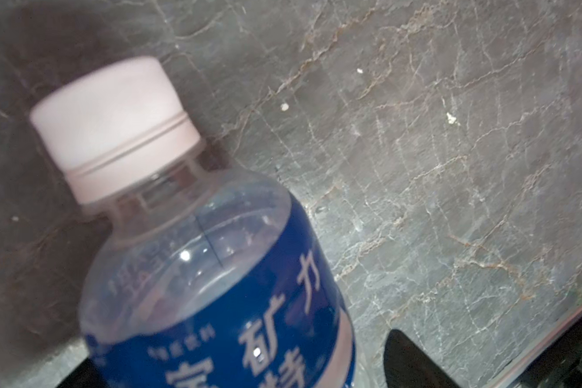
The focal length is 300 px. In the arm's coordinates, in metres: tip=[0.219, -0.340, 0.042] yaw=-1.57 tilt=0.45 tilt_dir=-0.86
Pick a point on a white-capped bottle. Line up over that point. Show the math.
White-capped bottle: pixel (215, 323)
Spot straight below the gripper: (224, 295)
Offset right in the picture ≈ -0.018 m
Offset up in the picture ≈ 0.033 m (measured in the arm's xy plane; from this camera angle, the point appears below the landing spot)
Picture right, in the arm's axes = (cos(yaw), sin(yaw)) = (cos(-1.57), sin(-1.57)) = (0.001, -1.000)
Picture up, in the arm's axes = (-sin(yaw), cos(yaw)) = (1.000, 0.001)
Move = offset right × picture right + offset up × picture up = -0.018 × (0.001, -1.000) + 0.033 × (1.000, 0.001) = (0.033, 0.018) m
Target = tip + move = (0.219, -0.340) + (0.033, 0.018) = (0.252, -0.322) m
Distance to move = √(0.033² + 0.018²) = 0.038 m
Lined up already (within 0.02 m)? 0.038 ≥ 0.02, so no
